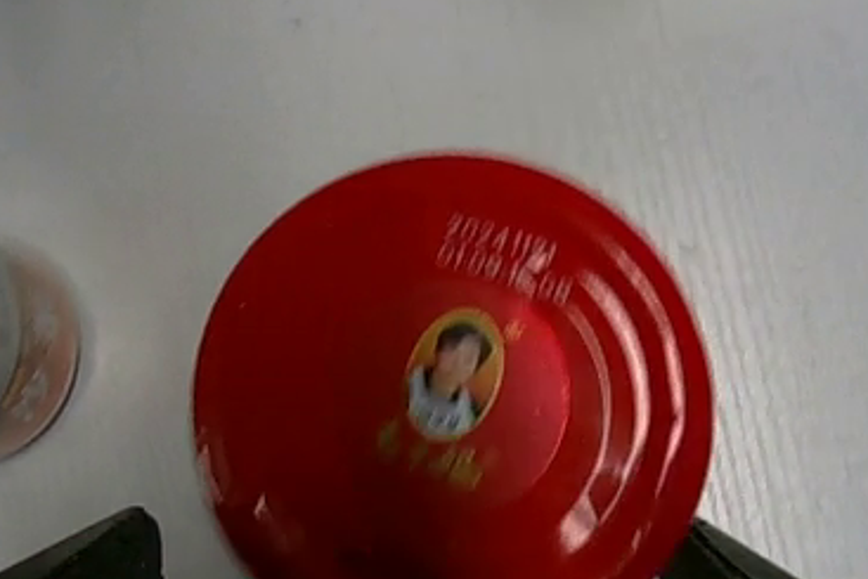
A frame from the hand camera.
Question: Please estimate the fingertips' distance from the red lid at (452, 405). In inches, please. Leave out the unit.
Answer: 1.7

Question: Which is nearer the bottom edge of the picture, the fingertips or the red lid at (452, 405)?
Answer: the fingertips

